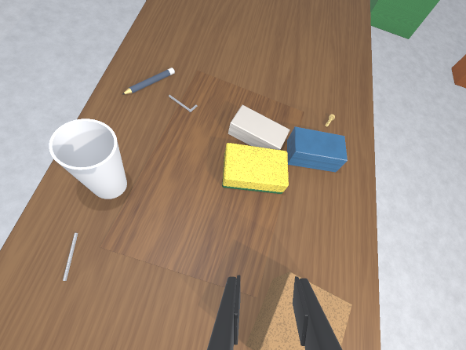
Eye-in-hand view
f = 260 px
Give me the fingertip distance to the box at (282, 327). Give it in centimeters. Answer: Around 18.4 centimeters to the box at (282, 327).
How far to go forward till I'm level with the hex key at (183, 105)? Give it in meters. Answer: Around 0.381 meters to go.
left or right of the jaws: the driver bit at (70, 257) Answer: Looks like left.
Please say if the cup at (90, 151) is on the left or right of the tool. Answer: Pretty sure it's left.
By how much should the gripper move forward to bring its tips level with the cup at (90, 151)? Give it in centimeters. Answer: 23.4 centimeters along the approach axis.
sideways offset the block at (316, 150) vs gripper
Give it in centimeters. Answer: Best guess: 10.0 centimeters right.
